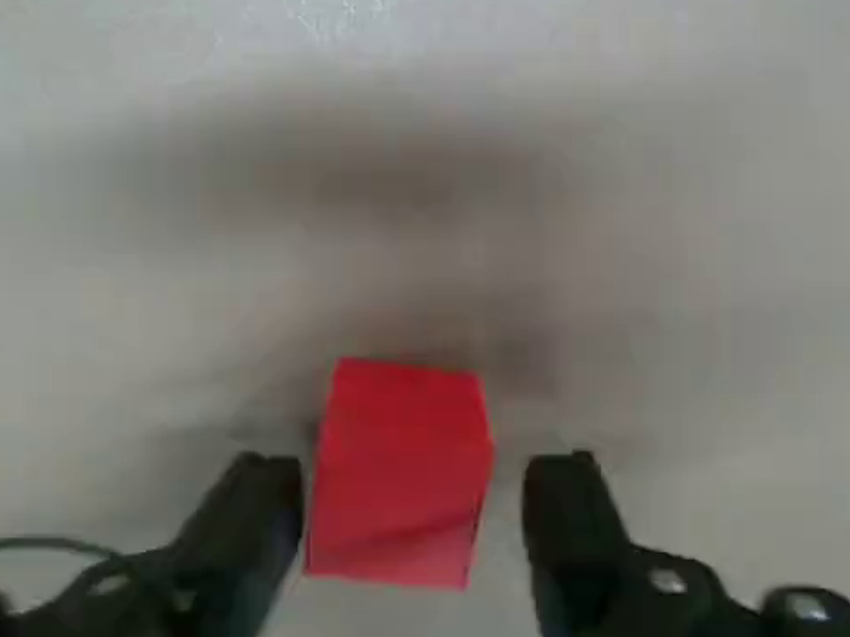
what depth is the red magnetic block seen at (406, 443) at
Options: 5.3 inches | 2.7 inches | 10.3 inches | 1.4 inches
5.3 inches
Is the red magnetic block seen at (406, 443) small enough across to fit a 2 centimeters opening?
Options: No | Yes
No
